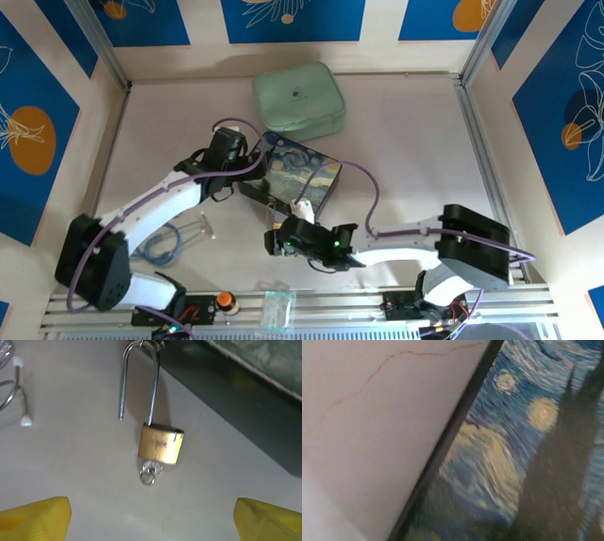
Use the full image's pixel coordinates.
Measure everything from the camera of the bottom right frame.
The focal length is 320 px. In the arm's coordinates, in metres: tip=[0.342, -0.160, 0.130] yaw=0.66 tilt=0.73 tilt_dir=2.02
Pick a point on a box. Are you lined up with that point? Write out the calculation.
Box: at (553, 471)
Where the gripper would land if lowered vertically: (435, 534)
Offset right in the image ≈ 0.048 m
Offset up in the image ≈ 0.022 m
Image right, in the arm's axes = (cos(yaw), sin(yaw)) = (cos(0.66), sin(0.66)) = (0.790, 0.613)
Image up, in the arm's axes = (-sin(yaw), cos(yaw)) = (-0.613, 0.790)
Move = offset right × image right + offset up × image up = 0.048 × (0.790, 0.613) + 0.022 × (-0.613, 0.790) = (0.024, 0.047) m
Goal = tip + move = (0.342, -0.160) + (0.024, 0.047) = (0.366, -0.113) m
Length of the move = √(0.024² + 0.047²) = 0.053 m
Lined up (within 0.02 m)? 0.053 ≥ 0.02, so no
